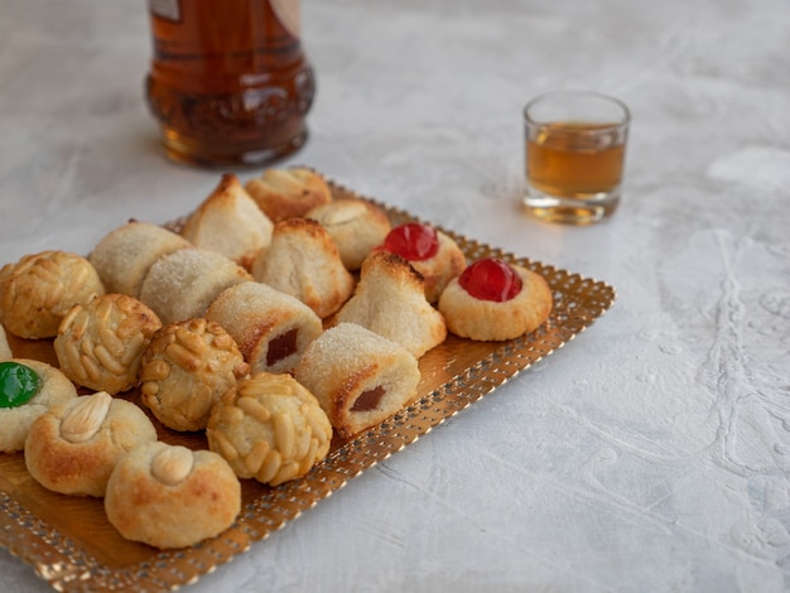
**Question:** how far between the baked pastry at (172, 495) and the amber liquid in glass at (574, 159)
I need it in m.
**Answer:** Approximately 0.250 metres.

**Question:** Given 0.3 metres, is the baked pastry at (172, 495) nearer the camera than that?
**Answer:** no

**Question:** What is the range offset of the shot glass at (574, 155) behind the pine nut covered cookie at (270, 429) (m)?
**Answer:** By about 0.154 metres.

**Question:** Tell me the distance from the viewpoint to the amber liquid in glass at (574, 159). I need it in m.
**Answer:** Looks like 0.670 metres.

